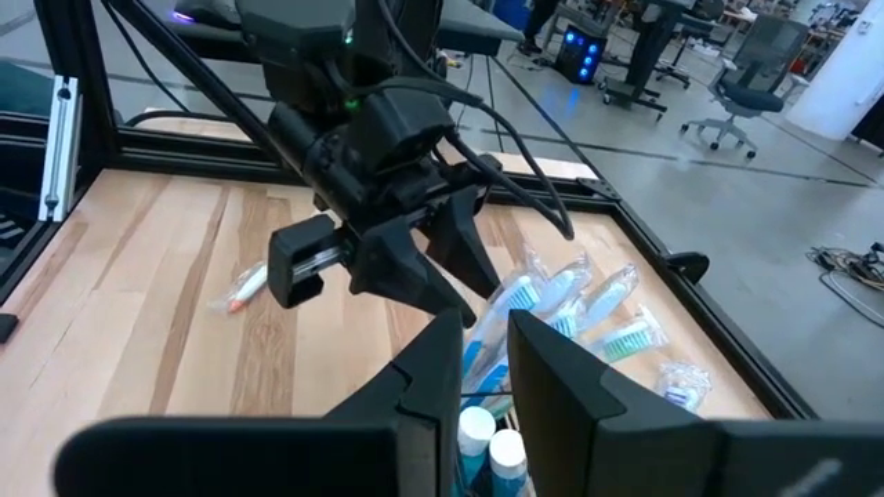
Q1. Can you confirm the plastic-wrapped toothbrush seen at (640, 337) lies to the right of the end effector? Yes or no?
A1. Yes

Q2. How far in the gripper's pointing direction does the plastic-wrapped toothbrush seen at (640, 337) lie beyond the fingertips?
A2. Something like 0.140 m.

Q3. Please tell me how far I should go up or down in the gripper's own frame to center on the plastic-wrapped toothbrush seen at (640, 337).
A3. Move 0.090 m down.

